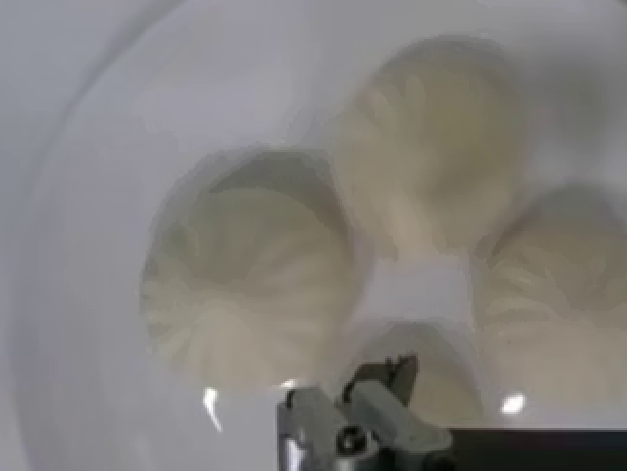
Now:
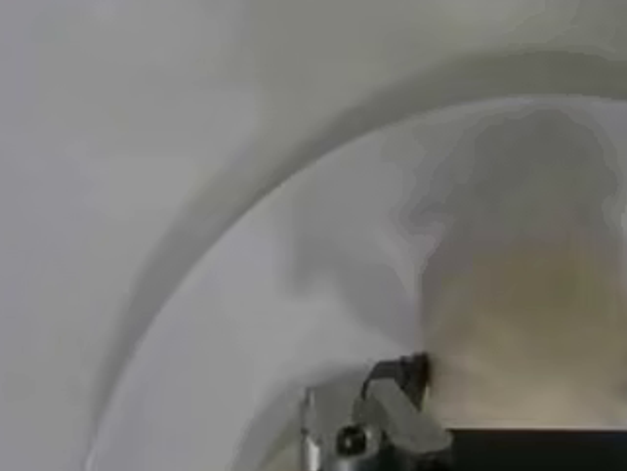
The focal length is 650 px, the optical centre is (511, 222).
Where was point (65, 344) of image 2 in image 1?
[28, 101]
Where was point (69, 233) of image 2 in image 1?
[43, 8]
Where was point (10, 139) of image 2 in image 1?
out of view
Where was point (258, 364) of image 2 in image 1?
[189, 136]
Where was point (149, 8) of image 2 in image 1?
out of view
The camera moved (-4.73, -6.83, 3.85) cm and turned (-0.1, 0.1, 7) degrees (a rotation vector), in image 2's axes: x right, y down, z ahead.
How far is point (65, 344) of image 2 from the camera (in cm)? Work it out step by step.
Same point in image 1: (28, 101)
Lens distortion: small
Without the rotation = (28, 101) rotated by (0.1, -0.1, -7) degrees = (15, 160)
Disparity in y = 160 − 344 = -184 px
Pixels from centre = 160 − 222 = -62 px
Depth = (focal length × move down − pixels from centre × move ahead) ÷ disparity = (650 × (-6.83) − (-62) × 3.85) ÷ (-184) = (-4439.5 − (-238.7)) ÷ (-184) = -4200.8 ÷ (-184) = 22.8 cm
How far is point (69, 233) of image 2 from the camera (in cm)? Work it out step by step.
Same point in image 1: (43, 8)
Lens distortion: small
Without the rotation = (43, 8) rotated by (0.1, -0.1, -7) degrees = (18, 65)
Disparity in y = 65 − 233 = -168 px
Pixels from centre = 65 − 222 = -157 px
Depth = (focal length × move down − pixels from centre × move ahead) ÷ disparity = (650 × (-6.83) − (-157) × 3.85) ÷ (-168) = (-4439.5 − (-604.45)) ÷ (-168) = -3835.05 ÷ (-168) = 22.8 cm
